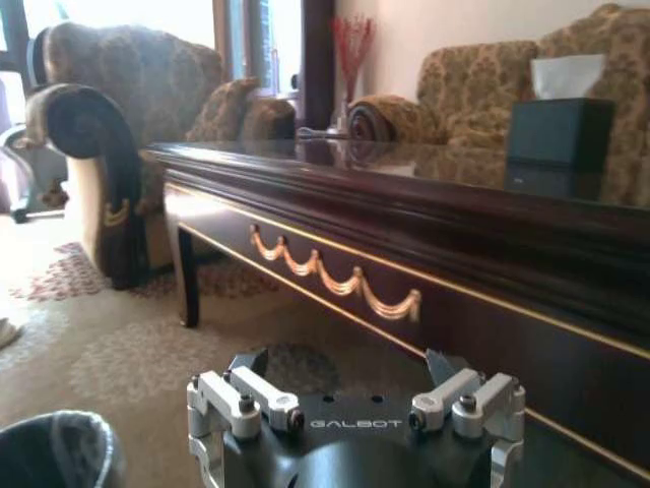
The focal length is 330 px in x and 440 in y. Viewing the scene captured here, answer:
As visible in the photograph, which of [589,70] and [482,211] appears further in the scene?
[589,70]

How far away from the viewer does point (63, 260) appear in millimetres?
1783

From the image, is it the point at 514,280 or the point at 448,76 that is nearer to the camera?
the point at 514,280

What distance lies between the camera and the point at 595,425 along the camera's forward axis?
0.351 m

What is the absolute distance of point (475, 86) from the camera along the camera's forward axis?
2.060 meters

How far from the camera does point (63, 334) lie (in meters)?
1.181

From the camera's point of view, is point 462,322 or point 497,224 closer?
point 497,224

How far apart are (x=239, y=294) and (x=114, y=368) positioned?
0.538 metres

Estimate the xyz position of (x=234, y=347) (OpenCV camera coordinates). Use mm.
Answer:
(-317, 242, 1113)

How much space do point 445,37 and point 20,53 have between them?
3.782 meters

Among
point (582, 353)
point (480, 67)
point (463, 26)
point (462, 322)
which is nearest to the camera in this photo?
point (582, 353)

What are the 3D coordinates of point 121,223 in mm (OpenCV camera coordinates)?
(-912, -92, 1452)

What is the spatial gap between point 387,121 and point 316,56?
4.620 feet

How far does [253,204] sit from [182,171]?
0.413 metres

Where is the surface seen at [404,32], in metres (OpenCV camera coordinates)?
(0.607, -1.304, 2.620)

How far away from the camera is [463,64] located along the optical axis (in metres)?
2.123

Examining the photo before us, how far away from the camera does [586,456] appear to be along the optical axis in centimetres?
36.2

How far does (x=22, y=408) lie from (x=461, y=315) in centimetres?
110.7

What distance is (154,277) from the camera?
5.316 feet

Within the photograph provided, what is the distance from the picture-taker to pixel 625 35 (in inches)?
62.19

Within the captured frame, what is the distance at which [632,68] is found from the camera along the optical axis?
1.558 m

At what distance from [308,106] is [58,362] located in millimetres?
2464

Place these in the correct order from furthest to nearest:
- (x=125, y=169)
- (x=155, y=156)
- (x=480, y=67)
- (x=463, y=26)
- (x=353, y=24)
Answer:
1. (x=353, y=24)
2. (x=463, y=26)
3. (x=480, y=67)
4. (x=125, y=169)
5. (x=155, y=156)
